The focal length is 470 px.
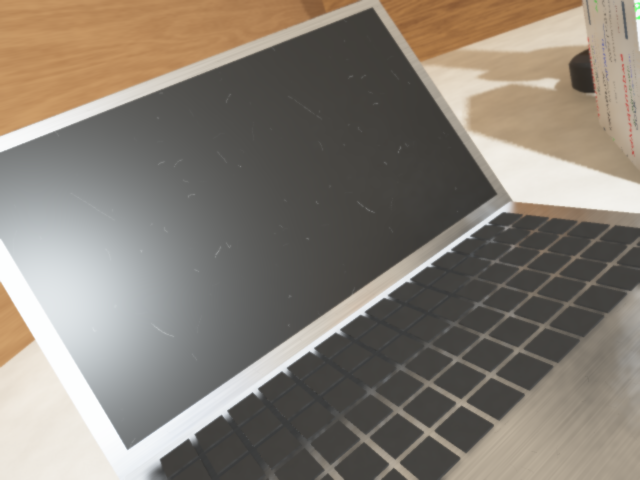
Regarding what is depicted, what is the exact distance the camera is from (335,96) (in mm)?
321

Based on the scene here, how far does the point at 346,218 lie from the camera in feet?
0.986

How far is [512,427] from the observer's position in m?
0.176

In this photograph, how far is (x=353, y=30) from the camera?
1.116 feet

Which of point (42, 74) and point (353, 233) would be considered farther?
point (42, 74)

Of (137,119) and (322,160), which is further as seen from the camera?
(322,160)

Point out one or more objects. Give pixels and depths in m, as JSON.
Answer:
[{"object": "laptop", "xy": [317, 277], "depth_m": 0.285}]

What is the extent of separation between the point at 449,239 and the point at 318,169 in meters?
0.101

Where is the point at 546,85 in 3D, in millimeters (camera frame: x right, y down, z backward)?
(312, -213, -652)

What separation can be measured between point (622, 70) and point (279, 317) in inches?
11.37

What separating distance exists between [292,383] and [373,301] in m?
0.075

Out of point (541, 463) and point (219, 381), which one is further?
point (219, 381)

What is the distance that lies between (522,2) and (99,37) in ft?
8.895

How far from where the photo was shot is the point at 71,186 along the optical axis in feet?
0.837

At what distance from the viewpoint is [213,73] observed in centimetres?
29.8

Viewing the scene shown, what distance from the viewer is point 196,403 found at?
24.7 centimetres

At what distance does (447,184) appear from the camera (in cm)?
33.1

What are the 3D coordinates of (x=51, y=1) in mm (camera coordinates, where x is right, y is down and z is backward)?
(-325, -289, -573)
